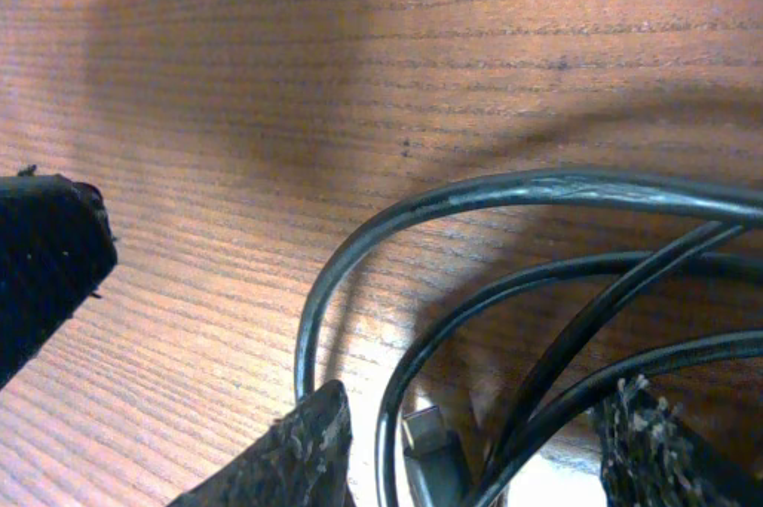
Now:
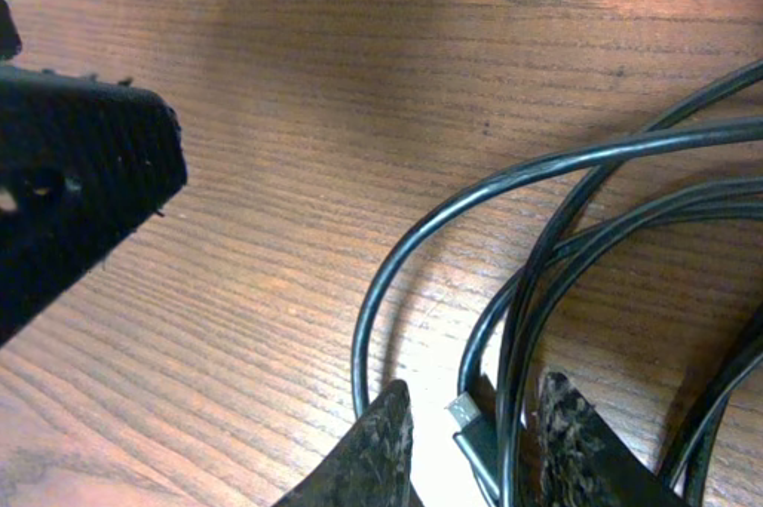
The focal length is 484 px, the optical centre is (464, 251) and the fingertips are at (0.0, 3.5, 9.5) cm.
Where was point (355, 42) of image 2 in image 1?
[253, 52]
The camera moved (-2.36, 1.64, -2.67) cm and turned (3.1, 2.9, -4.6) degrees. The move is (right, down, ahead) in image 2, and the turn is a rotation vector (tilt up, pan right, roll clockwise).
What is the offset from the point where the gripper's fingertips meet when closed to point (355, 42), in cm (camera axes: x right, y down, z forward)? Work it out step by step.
Same point in image 1: (253, 52)
Lens distortion: small
Without the rotation = (253, 52) rotated by (-3.1, -2.9, 4.6) degrees = (244, 61)
Shift in x = 244 - 355 = -111 px
Pixels from centre = 244 - 464 = -220 px
Depth = (focal length * move right - pixels from centre * move ahead) / shift = (484 * (-2.36) - (-220) * (-2.67)) / (-111) = (-1142.24 - 587.4) / (-111) = -1729.64 / (-111) = 15.6 cm
Right of the camera = (x - centre x) * depth / focal length = (355 - 464) * 15.6 / 484 = -3.5 cm
Down from the camera = (y - centre y) * depth / focal length = (42 - 251) * 15.6 / 484 = -6.7 cm
Offset = (right, down, depth) - fingertips = (-3.5, -6.7, 15.6) - (0.0, 3.5, 9.5) = (-3.5, -10.2, 6.1) cm
Between the fingers? no
